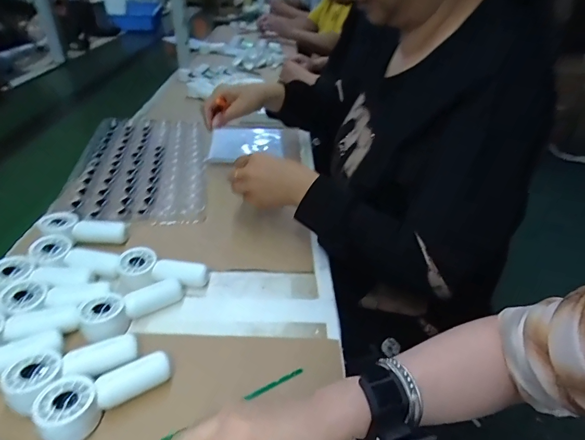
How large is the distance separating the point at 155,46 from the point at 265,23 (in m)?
0.601

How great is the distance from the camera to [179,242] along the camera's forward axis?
0.583 meters

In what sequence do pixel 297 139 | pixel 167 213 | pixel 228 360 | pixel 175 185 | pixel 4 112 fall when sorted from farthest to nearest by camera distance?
pixel 4 112
pixel 297 139
pixel 175 185
pixel 167 213
pixel 228 360

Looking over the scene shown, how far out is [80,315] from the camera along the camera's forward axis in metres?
0.394

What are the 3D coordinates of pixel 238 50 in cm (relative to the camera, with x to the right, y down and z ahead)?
(-23.1, -71.8, 156.0)

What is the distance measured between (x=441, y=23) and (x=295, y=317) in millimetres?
474

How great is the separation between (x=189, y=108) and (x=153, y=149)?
0.294 metres

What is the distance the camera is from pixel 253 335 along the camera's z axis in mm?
424

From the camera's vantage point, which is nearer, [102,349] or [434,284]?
[102,349]

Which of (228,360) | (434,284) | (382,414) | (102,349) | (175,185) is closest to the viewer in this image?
(382,414)

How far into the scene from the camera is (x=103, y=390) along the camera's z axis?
326 mm

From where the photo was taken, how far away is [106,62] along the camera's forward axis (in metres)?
1.760

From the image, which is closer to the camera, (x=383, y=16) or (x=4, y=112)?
(x=383, y=16)

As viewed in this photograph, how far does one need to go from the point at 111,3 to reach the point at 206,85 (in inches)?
62.05

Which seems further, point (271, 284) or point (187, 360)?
point (271, 284)

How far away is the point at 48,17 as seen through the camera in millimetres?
1221

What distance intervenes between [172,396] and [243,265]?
25.6 centimetres

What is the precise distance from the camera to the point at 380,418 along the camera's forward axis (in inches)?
11.56

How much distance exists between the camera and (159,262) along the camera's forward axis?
1.538 feet

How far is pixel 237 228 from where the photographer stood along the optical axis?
591 mm

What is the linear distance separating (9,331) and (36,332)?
25 millimetres

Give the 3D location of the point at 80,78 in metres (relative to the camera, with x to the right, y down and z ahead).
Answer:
(-0.854, -0.567, 1.478)

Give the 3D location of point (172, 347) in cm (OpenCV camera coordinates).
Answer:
(-13.2, 13.9, 40.2)
